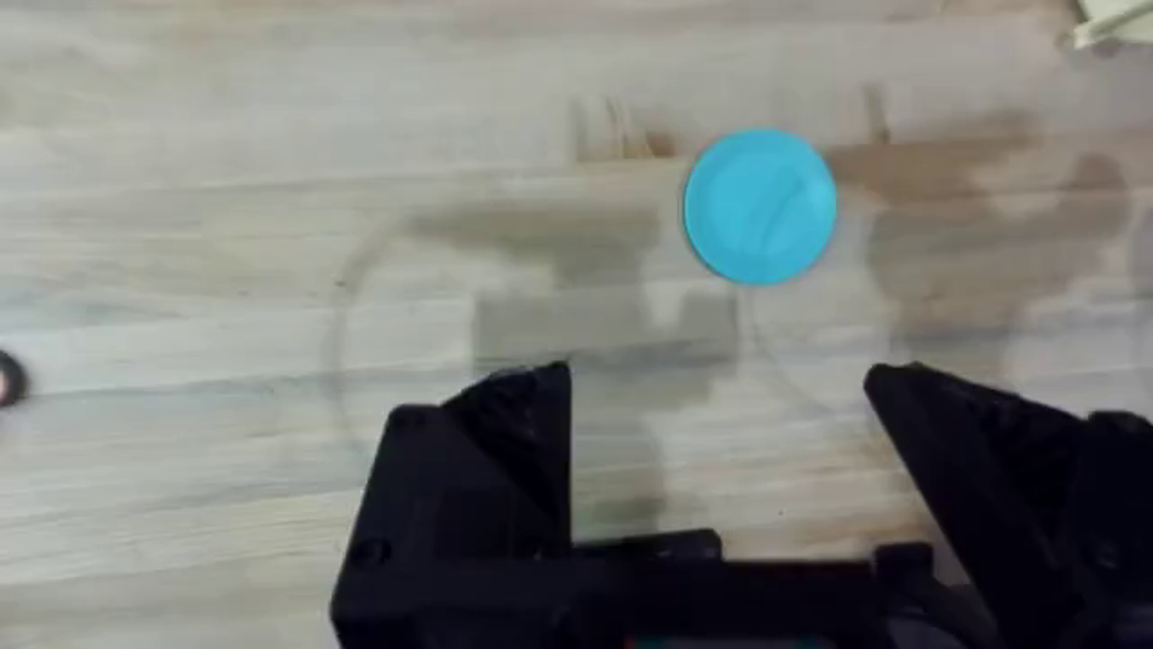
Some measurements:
How wide does the hand have to open to take the turquoise plate?
Options: 2.8 in | 1.7 in | 4.6 in | 1.0 in

4.6 in

